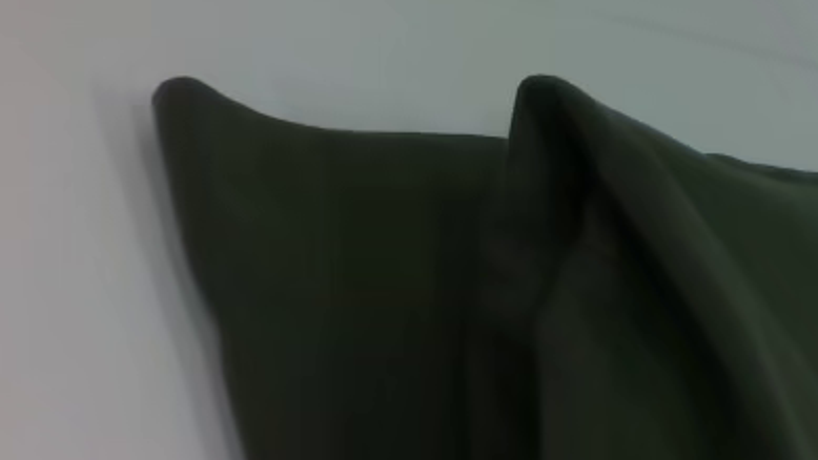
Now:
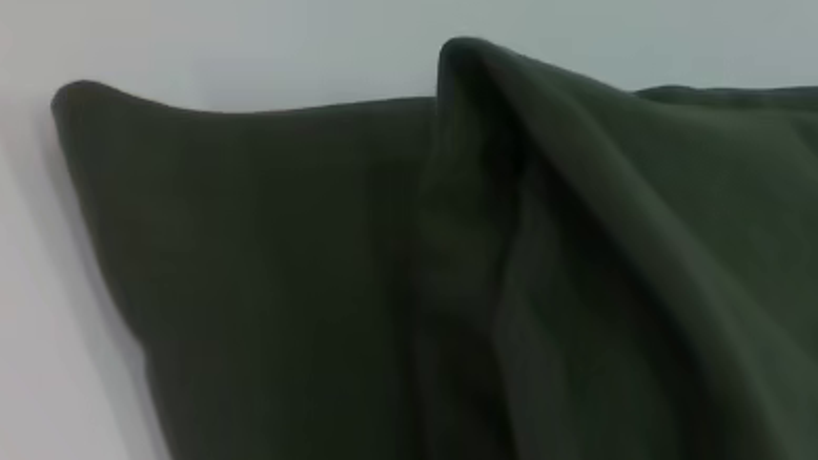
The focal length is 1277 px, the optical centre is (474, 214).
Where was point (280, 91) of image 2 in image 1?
[354, 113]
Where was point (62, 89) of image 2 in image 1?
[164, 83]
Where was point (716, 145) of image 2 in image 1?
[749, 213]
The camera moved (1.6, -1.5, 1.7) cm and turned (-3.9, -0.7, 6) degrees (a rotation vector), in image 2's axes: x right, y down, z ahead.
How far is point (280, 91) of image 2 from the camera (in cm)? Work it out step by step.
Match in image 1: (354, 113)
Lens distortion: small
With the camera's turn undone = (354, 113) rotated by (3.9, 0.7, -6) degrees = (354, 38)
Parallax in x = 354 - 280 = 74 px
Pixels from centre = 354 - 474 = -120 px
Depth = (focal length · move right - pixels from centre · move ahead) / parallax = (1277 · 1.6 - (-120) · 1.7) / 74 = (2043.2 - (-204)) / 74 = 2247.2 / 74 = 30.4 cm
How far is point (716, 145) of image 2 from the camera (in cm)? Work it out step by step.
Match in image 1: (749, 213)
Lens distortion: small
With the camera's turn undone = (749, 213) rotated by (3.9, 0.7, -6) degrees = (760, 96)
Parallax in y = 96 - 145 = -49 px
Pixels from centre = 96 - 214 = -118 px
Depth = (focal length · move down - pixels from centre · move ahead) / parallax = (1277 · (-1.5) - (-118) · 1.7) / (-49) = (-1915.5 - (-200.6)) / (-49) = -1714.9 / (-49) = 35.0 cm
